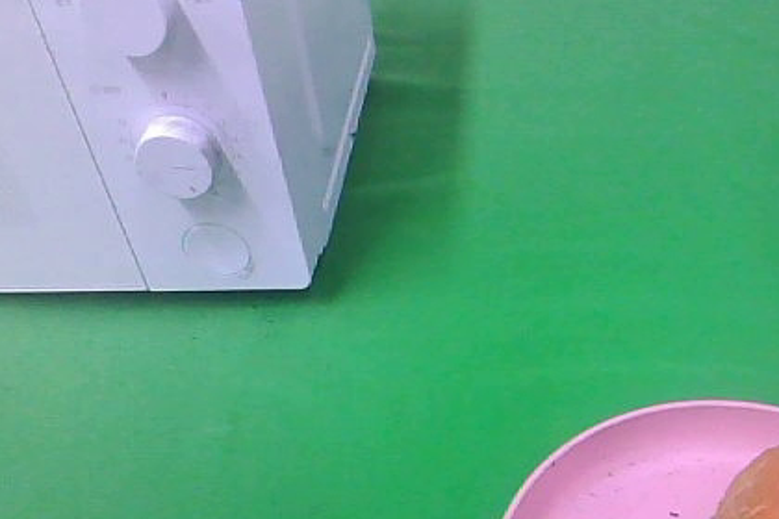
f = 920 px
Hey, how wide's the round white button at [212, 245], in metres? 0.034 m, roughly.
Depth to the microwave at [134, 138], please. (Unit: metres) Maybe 0.448 m.
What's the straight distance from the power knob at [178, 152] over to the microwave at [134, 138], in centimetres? Best guess: 2.9 cm.
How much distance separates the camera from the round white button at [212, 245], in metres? Estimated at 0.494 m.
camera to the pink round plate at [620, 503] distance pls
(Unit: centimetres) Somewhere near 43.4 cm.
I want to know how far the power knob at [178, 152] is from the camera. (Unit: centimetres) Maybe 43.7 cm.
